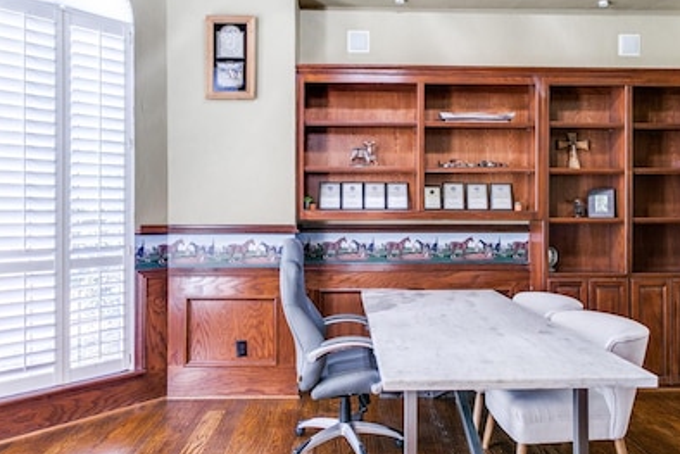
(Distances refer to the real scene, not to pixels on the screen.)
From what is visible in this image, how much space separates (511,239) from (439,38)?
5.22ft

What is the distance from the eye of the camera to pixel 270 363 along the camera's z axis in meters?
4.11

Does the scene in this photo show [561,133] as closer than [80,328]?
No

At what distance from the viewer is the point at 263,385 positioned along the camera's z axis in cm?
411

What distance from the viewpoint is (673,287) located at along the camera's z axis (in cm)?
411

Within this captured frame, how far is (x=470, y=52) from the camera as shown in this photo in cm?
442

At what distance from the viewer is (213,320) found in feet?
13.6

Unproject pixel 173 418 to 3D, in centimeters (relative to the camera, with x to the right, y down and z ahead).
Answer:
(-100, 116, 372)

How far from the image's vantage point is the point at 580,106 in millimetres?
4404

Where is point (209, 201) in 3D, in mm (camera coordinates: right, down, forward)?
(-881, -180, 4128)

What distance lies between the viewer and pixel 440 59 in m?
4.41

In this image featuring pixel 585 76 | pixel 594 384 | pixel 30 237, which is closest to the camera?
pixel 594 384

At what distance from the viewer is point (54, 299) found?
11.8ft

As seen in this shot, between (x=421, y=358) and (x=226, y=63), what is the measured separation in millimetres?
2665

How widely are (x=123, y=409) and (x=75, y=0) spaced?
8.31ft

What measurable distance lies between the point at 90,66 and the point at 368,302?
221 cm

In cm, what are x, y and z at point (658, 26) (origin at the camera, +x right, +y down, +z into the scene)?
(242, -152, 439)

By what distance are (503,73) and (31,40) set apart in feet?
9.73

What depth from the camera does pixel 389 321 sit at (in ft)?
9.52

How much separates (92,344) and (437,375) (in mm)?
2541

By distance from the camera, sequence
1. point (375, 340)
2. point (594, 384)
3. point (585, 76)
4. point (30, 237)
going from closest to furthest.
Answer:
1. point (594, 384)
2. point (375, 340)
3. point (30, 237)
4. point (585, 76)

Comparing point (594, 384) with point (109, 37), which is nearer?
point (594, 384)

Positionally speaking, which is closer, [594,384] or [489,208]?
[594,384]
